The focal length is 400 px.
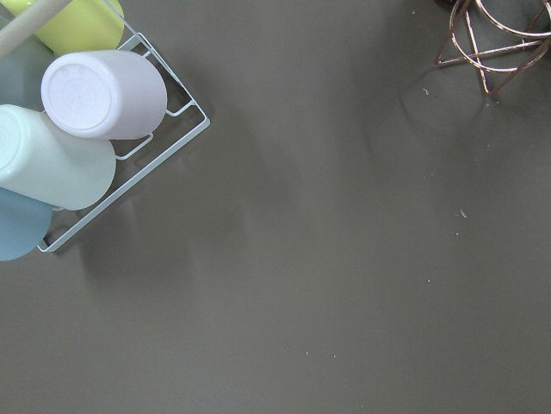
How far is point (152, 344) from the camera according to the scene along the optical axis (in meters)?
0.409

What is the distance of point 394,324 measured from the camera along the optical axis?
0.379 m

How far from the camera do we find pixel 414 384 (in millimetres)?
371

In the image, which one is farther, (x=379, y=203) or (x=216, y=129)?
(x=216, y=129)

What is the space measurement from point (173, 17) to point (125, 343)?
0.356m

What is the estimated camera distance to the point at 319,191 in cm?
40.4

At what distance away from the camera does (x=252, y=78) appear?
42.6cm

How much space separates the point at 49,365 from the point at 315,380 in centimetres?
27.9

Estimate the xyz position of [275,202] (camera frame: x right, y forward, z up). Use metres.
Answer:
(0.000, 0.409, 0.007)

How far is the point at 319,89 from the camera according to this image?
1.365 feet

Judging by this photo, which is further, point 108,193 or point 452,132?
point 108,193

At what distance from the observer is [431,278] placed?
0.380 m

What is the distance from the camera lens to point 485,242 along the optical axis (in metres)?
0.378

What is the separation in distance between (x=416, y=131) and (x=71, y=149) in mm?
311

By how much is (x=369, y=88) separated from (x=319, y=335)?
0.252 meters

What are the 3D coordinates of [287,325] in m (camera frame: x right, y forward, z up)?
(0.011, 0.394, -0.114)

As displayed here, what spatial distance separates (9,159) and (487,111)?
411mm

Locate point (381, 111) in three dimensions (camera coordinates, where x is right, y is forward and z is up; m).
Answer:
(0.107, 0.406, 0.099)

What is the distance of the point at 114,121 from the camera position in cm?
28.1

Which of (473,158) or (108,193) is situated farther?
(108,193)

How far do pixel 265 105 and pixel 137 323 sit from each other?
26.3cm
